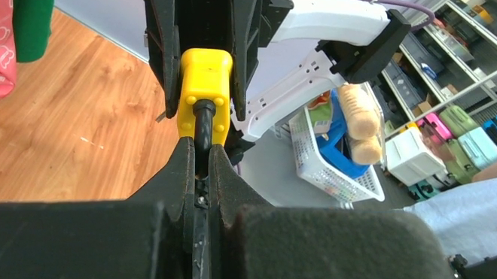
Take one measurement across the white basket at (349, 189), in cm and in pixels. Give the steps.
Physical span ~ 27.2 cm
Opposite edges: (290, 131), (367, 199)
Span in pixels = sqrt((367 - 290)**2 + (199 - 131)**2) = 103 px
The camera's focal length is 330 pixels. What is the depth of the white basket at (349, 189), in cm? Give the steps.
Distance from the camera = focal length * physical span / span in pixels = 330 * 27.2 / 103 = 87.1 cm
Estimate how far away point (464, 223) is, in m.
1.022
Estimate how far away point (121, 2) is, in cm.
79.3
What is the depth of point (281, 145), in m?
0.941
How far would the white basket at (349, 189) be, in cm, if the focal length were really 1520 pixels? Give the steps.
Distance from the camera = focal length * physical span / span in pixels = 1520 * 27.2 / 103 = 401.4 cm
